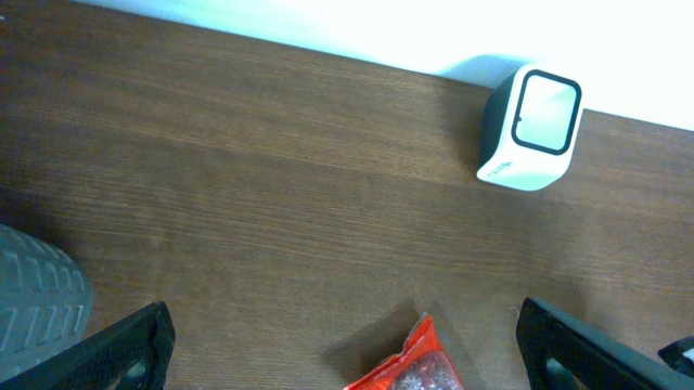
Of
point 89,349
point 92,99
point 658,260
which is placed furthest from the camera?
point 658,260

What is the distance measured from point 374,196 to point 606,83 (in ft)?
1.126

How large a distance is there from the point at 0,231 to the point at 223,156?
0.631 ft

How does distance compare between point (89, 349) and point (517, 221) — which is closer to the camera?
point (89, 349)

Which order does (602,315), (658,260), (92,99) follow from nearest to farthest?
(92,99) → (602,315) → (658,260)

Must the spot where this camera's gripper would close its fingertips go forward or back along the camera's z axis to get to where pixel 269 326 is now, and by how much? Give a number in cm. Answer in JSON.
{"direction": "forward", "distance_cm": 25.3}

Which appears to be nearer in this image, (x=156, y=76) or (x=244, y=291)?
(x=244, y=291)

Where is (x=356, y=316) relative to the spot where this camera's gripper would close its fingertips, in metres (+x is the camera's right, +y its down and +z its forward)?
(0.009, 0.092, 0.272)

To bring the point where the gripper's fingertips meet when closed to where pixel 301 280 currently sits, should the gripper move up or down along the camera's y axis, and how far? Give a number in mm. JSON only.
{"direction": "down", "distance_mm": 54}

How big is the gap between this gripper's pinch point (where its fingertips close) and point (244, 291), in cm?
28.4

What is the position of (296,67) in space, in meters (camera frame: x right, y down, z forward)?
(-0.064, -0.158, 0.432)

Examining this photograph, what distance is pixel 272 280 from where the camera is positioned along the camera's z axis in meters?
0.361

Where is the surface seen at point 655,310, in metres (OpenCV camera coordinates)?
(0.386, 0.144, 0.438)

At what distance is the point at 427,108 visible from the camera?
45.3 cm

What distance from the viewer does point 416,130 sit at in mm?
442

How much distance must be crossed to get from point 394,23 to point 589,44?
0.731 feet

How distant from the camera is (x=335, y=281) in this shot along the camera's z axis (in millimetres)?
373

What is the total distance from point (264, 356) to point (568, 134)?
403 mm

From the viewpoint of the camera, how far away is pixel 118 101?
0.380 metres

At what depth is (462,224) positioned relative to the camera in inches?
16.50

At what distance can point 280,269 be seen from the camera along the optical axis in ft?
1.198

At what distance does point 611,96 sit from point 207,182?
0.537m

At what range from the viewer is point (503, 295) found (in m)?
0.405

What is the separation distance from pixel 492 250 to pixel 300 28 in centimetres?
35.0

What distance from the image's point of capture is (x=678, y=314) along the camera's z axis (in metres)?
0.443

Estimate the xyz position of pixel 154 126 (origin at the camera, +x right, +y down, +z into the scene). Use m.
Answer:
(-0.211, -0.076, 0.380)

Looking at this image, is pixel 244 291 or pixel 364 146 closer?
pixel 244 291
